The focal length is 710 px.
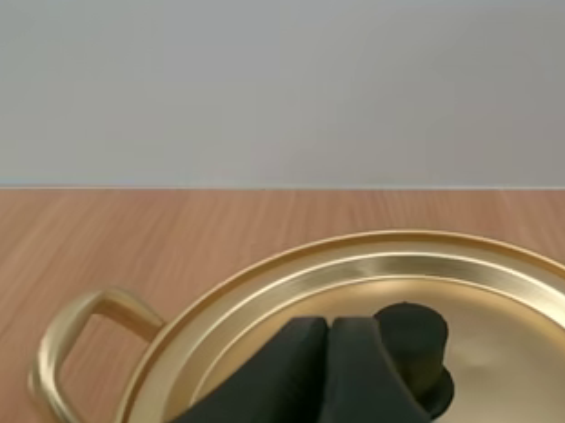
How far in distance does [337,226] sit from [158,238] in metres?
0.10

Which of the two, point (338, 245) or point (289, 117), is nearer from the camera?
point (338, 245)

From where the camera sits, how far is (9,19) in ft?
1.36

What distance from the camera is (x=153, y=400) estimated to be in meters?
0.23

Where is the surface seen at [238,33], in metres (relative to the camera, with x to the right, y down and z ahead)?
(-0.024, -0.100, 0.399)

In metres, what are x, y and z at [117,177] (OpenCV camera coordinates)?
(-0.101, -0.022, 0.466)

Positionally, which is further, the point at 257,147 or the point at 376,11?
the point at 257,147

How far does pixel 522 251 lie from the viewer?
0.26 m

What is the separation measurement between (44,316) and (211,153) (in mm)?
136

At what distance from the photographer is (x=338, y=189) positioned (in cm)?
44.3

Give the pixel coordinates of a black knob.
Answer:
[416, 349]

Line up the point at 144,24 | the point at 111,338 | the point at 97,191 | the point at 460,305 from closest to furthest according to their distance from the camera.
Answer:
the point at 460,305 → the point at 111,338 → the point at 144,24 → the point at 97,191

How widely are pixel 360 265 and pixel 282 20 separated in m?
0.18

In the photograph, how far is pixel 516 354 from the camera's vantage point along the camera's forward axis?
0.23m

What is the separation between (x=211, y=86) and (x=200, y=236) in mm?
87

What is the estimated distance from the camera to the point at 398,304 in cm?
23.6

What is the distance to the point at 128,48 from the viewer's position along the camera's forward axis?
415mm

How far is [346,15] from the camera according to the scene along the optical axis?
0.38m
